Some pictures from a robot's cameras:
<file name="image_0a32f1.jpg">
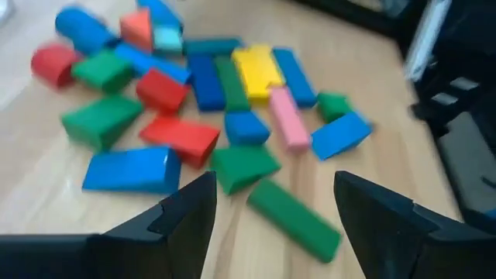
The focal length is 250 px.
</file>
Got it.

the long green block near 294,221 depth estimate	18.3 cm
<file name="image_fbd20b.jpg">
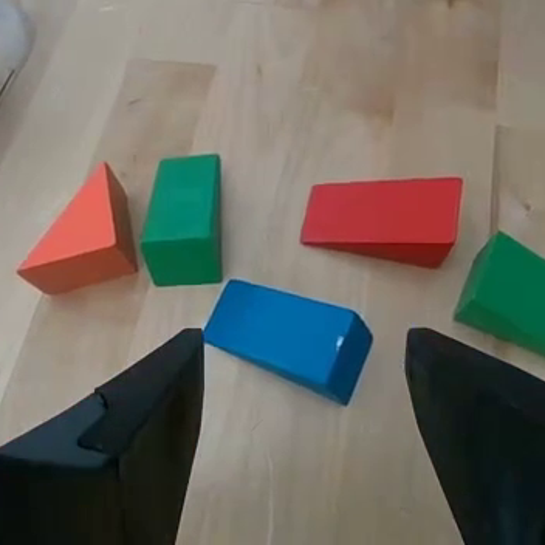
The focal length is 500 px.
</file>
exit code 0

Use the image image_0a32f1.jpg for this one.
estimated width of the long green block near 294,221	2.5 cm
